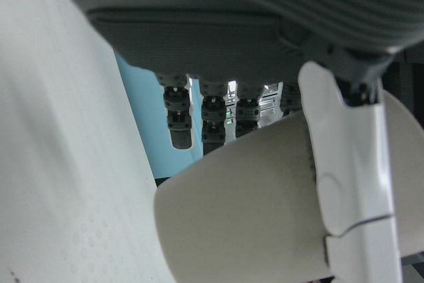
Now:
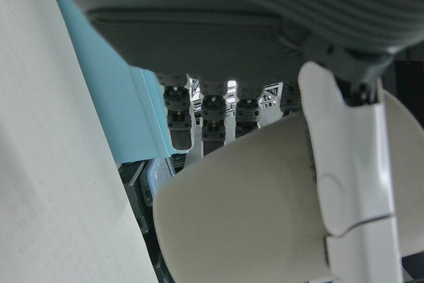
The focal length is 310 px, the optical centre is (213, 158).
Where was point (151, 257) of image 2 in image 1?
hidden
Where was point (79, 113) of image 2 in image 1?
[124, 133]
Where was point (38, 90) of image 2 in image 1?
[92, 114]
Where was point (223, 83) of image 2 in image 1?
on the gripper
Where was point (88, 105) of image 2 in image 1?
[131, 124]
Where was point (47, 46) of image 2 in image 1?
[97, 68]
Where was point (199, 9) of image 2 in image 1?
on the gripper
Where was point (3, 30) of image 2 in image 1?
[63, 56]
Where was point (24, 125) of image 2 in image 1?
[83, 152]
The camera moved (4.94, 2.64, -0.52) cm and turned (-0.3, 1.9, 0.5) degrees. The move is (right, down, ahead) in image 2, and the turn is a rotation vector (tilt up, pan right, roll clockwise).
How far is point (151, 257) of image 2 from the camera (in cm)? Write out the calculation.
Match in image 1: hidden, so can't triangulate
Estimated depth ≈ 69.5 cm
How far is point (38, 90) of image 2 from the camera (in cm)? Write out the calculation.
Match in image 1: (92, 114)
Lens distortion: small
Without the rotation = (92, 114) rotated by (0.3, -1.9, -0.5) degrees = (80, 113)
Shift in x = 80 - 38 = 42 px
Pixels from centre = 80 - 213 = -133 px
Depth = (focal length · move right - pixels from centre · move ahead) / shift = (310 · 4.94 - (-133) · (-0.52)) / 42 = (1531.4 - 69.16) / 42 = 1462.24 / 42 = 34.8 cm
